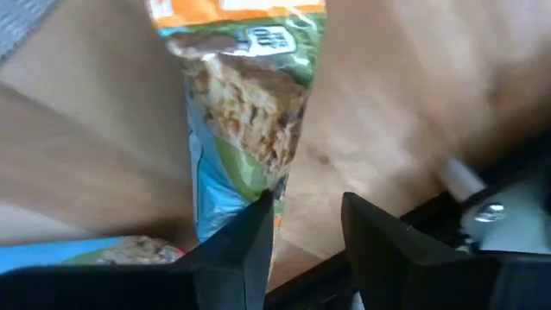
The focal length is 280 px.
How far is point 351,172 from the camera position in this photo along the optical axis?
0.124 meters

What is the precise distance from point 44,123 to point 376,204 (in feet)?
0.465

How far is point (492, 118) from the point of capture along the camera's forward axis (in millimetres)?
116

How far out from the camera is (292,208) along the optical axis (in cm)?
13.5

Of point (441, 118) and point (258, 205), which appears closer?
point (258, 205)

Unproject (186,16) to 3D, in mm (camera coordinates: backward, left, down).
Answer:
(-66, 21, -32)

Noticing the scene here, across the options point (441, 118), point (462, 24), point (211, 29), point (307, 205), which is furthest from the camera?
point (307, 205)

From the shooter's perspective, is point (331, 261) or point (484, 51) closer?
point (484, 51)

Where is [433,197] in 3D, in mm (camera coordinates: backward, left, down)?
(-148, -85, 23)

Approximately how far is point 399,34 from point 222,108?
59mm

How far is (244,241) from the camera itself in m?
0.068

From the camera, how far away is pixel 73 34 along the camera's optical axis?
73 millimetres

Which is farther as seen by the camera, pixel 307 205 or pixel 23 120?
pixel 307 205

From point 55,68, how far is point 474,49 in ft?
0.429

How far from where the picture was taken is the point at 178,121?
0.314 feet

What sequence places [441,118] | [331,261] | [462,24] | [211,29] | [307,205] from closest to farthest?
[211,29] < [462,24] < [441,118] < [307,205] < [331,261]

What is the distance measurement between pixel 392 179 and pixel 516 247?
0.066 m

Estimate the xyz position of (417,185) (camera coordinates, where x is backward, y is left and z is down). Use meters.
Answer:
(-0.140, -0.072, 0.015)

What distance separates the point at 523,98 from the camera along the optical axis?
11.1cm

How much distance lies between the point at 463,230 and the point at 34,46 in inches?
6.95

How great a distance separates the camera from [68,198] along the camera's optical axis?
0.361ft

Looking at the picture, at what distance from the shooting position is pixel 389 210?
15.0 cm
